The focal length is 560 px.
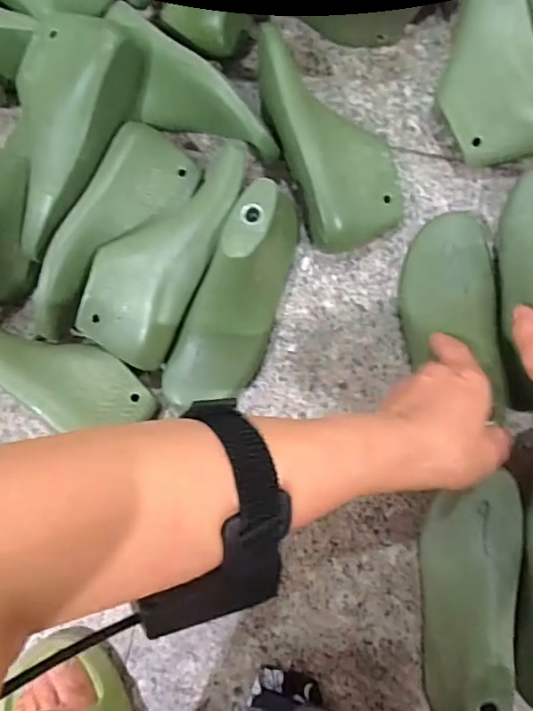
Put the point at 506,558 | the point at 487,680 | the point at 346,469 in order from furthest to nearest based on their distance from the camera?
the point at 506,558 → the point at 487,680 → the point at 346,469

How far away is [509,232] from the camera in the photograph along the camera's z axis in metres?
0.432

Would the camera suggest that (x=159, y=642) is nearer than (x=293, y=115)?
No

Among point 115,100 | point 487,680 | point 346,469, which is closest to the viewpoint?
point 346,469

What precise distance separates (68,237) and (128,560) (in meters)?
0.308

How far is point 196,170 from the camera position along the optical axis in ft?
1.519

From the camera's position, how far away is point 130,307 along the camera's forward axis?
1.409 ft

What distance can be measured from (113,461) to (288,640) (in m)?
0.326

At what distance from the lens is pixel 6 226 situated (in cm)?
45.8

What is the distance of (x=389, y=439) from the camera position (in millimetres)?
272

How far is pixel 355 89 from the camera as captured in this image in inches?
18.95

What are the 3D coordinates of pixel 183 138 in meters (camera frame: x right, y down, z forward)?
(-0.074, -0.193, 0.496)

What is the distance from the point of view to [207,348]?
0.442 metres

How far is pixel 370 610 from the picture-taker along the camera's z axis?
0.440 m

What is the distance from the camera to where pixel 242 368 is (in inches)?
17.61

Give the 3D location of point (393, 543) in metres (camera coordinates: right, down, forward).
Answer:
(0.100, 0.148, 0.442)

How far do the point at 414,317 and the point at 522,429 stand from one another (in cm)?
12.4

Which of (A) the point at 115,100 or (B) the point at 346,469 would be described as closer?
(B) the point at 346,469

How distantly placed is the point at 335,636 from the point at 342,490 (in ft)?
0.818

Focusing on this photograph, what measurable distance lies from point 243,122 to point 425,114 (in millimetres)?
161

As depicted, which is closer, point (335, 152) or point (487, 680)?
point (487, 680)

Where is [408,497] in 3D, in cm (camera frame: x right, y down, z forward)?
(11.3, 11.3, 44.4)

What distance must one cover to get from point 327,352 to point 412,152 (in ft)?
0.599
